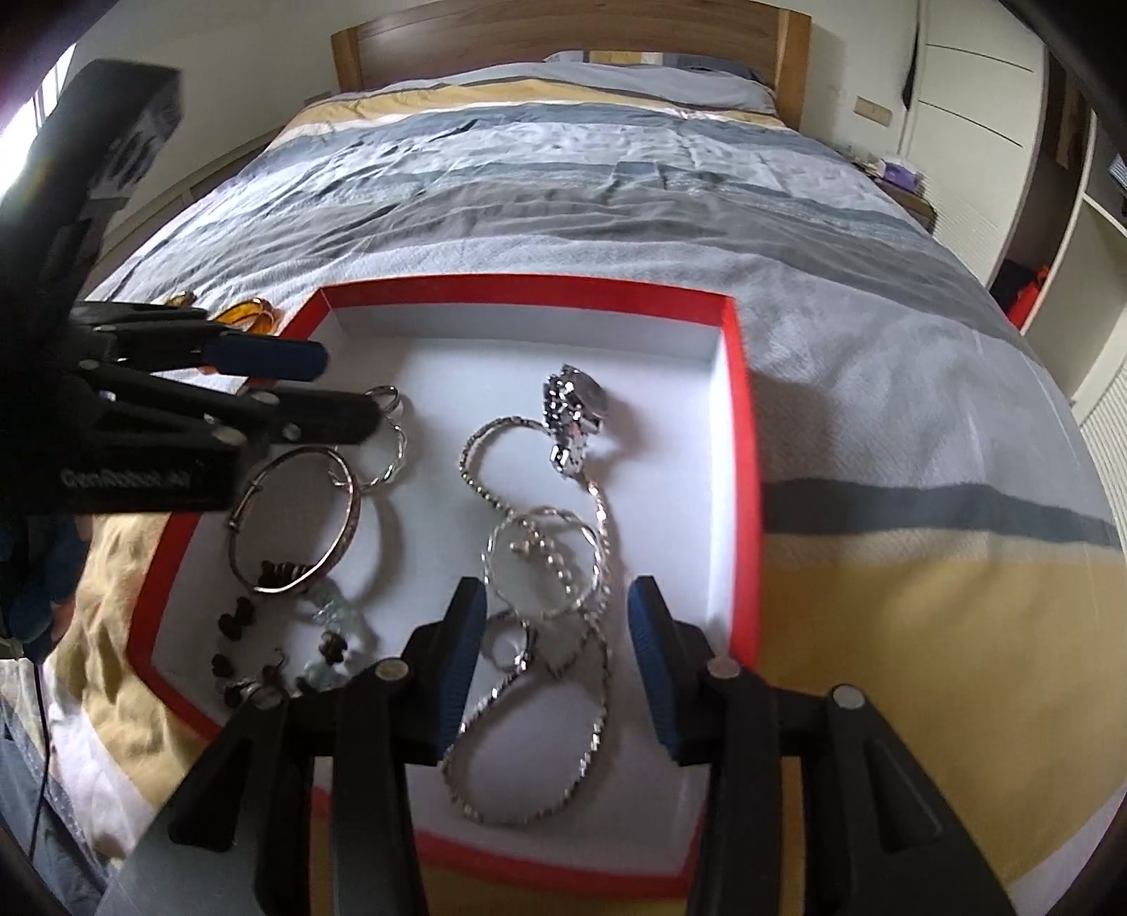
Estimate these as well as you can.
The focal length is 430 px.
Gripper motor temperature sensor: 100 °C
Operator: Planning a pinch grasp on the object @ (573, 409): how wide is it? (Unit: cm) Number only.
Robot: 2.4
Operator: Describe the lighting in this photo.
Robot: Soft daylight from the left, somewhat dim.
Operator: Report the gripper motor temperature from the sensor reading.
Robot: The gripper motor temperature is 100 °C.
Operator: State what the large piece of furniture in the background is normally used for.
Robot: It is a bed, which is normally used for sleeping.
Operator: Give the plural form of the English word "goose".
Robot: The plural of "goose" is "geese".
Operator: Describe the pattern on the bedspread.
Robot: The bedspread has broad stripes in grey, yellow and white tones.
